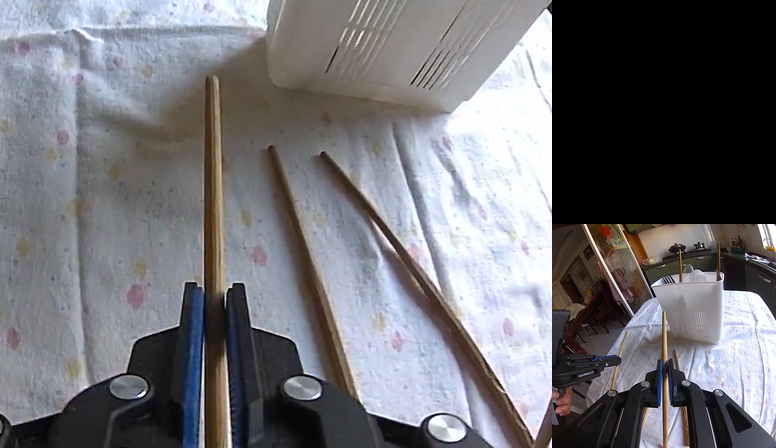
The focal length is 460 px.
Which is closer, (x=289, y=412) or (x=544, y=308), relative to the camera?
(x=289, y=412)

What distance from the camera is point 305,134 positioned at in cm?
25.0

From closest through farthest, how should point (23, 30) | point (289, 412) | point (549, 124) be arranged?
point (289, 412)
point (23, 30)
point (549, 124)

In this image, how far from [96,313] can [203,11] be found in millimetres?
198

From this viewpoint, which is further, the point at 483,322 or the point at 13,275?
the point at 483,322

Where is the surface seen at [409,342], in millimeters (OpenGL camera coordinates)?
(67, -59, -219)

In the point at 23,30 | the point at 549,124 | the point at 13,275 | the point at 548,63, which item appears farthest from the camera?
the point at 548,63

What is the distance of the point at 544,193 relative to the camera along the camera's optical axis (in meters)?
0.284

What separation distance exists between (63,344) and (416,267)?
172 mm

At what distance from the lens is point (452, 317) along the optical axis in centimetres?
22.4

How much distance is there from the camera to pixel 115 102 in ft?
0.760

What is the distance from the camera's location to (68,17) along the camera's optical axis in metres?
0.246

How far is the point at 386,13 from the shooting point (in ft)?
0.672

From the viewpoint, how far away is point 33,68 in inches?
8.91

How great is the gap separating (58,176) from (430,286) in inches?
7.59

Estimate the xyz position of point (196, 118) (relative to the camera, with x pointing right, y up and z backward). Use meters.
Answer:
(-0.041, 0.056, -0.239)

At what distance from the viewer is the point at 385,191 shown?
249mm

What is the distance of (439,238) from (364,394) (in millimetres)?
95

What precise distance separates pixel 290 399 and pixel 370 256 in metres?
0.159

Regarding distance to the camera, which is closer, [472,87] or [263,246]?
[263,246]

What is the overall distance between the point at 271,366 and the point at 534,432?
0.216 meters

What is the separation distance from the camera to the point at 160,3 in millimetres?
265

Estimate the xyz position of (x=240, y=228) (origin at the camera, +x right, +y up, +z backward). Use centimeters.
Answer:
(-1.7, -0.2, -22.1)
